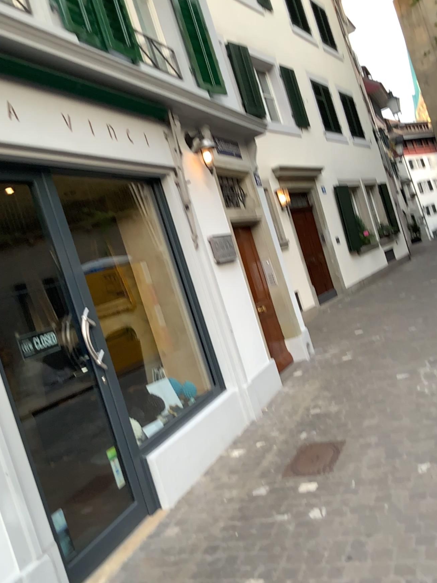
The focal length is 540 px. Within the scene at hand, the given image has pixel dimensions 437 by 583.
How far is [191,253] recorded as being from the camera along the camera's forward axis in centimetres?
486

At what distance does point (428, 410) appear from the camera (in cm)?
387

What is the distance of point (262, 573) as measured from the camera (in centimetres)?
250

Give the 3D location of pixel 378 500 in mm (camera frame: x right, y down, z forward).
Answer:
(848, 1112, 2858)

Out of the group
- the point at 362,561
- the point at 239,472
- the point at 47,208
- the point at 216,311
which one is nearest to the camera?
the point at 362,561

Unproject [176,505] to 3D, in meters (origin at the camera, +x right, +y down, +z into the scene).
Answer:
(-0.28, 1.41, 3.53)

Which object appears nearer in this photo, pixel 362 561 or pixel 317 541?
pixel 362 561

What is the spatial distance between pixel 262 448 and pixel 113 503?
126 cm

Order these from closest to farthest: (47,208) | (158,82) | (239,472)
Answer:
(47,208), (239,472), (158,82)

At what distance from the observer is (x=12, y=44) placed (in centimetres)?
303

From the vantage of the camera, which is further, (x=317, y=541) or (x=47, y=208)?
(x=47, y=208)

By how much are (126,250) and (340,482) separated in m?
2.82

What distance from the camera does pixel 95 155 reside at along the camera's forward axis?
3797mm

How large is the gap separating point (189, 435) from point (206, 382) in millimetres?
887

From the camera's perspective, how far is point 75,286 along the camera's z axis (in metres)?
3.47

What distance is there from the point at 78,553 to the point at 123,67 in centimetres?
334

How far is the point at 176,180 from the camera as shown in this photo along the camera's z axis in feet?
15.8

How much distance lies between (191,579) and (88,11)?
160 inches

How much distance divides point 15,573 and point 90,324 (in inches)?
59.9

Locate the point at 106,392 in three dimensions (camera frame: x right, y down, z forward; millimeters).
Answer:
(-736, 659, 3503)

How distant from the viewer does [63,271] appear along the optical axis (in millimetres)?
3463

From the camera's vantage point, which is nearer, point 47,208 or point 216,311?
point 47,208

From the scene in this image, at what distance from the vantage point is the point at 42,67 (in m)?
3.35
